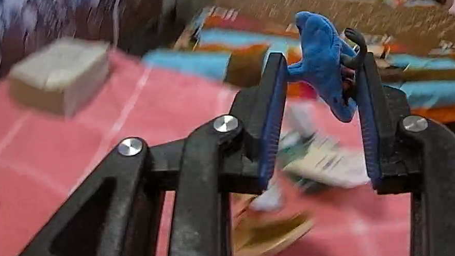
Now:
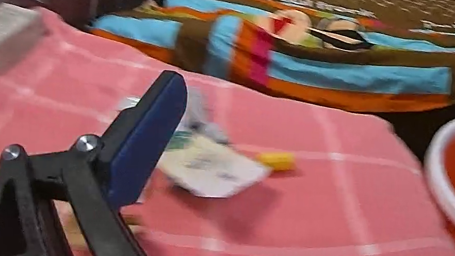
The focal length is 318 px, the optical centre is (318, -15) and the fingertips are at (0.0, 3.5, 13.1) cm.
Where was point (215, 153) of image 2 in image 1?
[333, 156]
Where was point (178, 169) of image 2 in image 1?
[314, 170]
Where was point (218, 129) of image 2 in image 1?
[326, 139]
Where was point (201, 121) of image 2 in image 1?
[309, 133]
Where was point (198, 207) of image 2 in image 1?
[335, 202]
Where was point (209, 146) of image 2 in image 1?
[325, 153]
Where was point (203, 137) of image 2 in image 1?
[316, 147]
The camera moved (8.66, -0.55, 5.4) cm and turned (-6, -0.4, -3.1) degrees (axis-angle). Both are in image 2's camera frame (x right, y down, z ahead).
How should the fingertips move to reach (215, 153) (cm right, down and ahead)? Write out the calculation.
In image 1: (333, 156)
Lens distortion: too large to triangulate
Depth ≈ 20.5 cm
Right of the camera ≈ -7.7 cm
Down from the camera ≈ 12.5 cm
Offset = (right, down, depth) − fingertips = (-7.7, 12.5, 20.5) − (0.0, 3.5, 13.1) = (-7.7, 9.0, 7.4) cm
Would closing now pinch that exact spot? no
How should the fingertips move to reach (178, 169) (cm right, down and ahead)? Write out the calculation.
In image 1: (314, 170)
Lens distortion: too large to triangulate
Depth ≈ 17.0 cm
Right of the camera ≈ -9.3 cm
Down from the camera ≈ 12.2 cm
Offset = (right, down, depth) − fingertips = (-9.3, 12.2, 17.0) − (0.0, 3.5, 13.1) = (-9.3, 8.7, 3.9) cm
Would closing now pinch that exact spot? no
